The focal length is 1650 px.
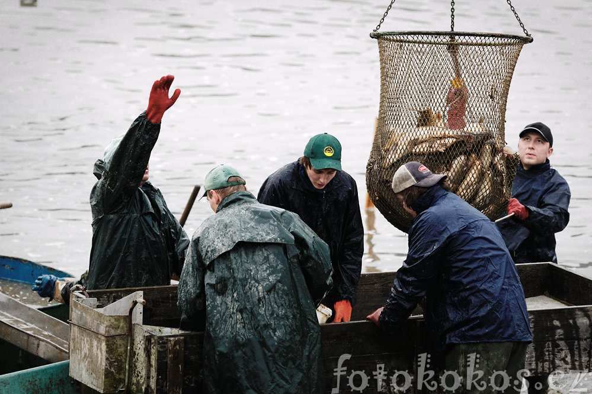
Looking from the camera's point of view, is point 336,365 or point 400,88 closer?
point 336,365

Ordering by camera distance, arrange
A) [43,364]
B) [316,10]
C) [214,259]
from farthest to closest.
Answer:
[316,10]
[43,364]
[214,259]

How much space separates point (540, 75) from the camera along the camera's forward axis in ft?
153

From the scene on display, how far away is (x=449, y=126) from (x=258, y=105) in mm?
28179

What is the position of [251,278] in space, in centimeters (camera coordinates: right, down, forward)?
(-22, 40, 806)

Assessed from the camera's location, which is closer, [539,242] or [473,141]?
[473,141]

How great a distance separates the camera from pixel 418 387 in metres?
9.28

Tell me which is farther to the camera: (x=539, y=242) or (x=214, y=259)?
(x=539, y=242)

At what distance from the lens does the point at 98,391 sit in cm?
934

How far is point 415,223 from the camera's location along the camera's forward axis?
8844 mm

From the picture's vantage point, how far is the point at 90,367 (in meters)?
9.04

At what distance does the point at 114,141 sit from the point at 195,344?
2.10 meters

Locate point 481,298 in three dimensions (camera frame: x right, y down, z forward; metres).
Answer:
(0.96, 0.52, 8.49)

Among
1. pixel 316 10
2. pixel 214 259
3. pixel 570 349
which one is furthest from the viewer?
pixel 316 10

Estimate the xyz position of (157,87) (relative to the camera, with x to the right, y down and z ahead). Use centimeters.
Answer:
(-81, -64, 963)

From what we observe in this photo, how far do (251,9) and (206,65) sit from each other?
17.0 m

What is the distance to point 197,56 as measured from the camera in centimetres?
4709

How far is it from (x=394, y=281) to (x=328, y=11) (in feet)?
181

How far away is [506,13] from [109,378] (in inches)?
2177

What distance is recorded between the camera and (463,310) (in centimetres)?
859

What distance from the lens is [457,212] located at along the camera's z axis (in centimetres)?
872

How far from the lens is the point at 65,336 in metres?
11.4

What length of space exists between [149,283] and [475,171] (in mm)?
2217
